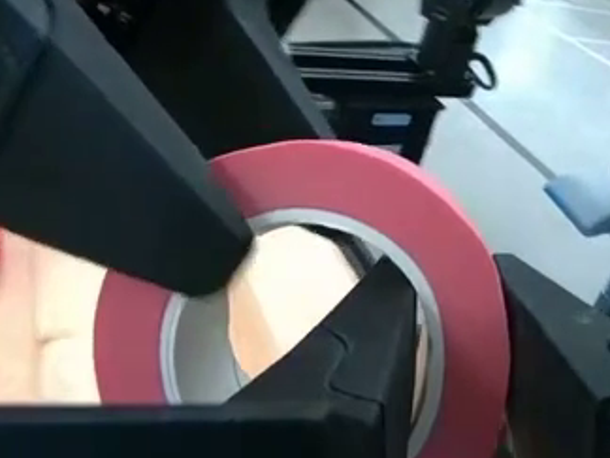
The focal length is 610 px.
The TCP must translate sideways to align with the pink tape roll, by 1 inch to the left.
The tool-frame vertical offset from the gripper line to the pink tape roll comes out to 1 inch up.
